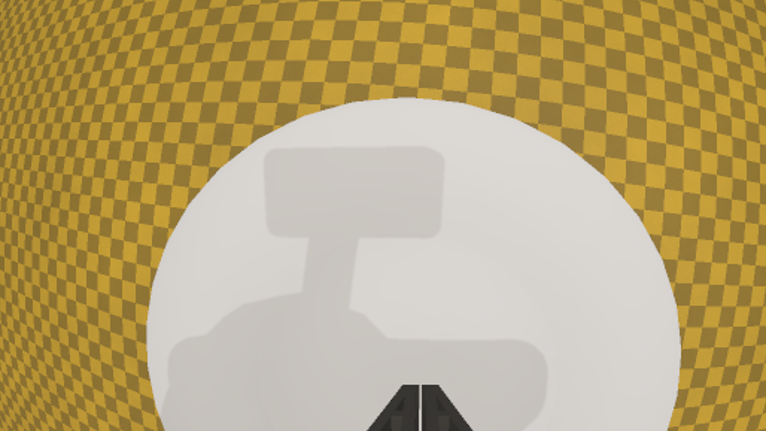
The plate located at 412,293 sits 44 mm from the gripper's fingertips.
Taken left-right from the claw, the spot at pixel 94,123 is located 168 mm to the left.
Relative to the jaws, the side-to-side position of the spot at pixel 343,121 is 26 mm to the left.
Per the wrist feed, pointing the jaws at the spot at pixel 343,121 needs a move up.
In the wrist camera image, the vertical offset of the spot at pixel 94,123 from the gripper's pointing line is 104 mm up.
The along-axis distance from the fingertips to the spot at pixel 94,123 works out to 49 mm.
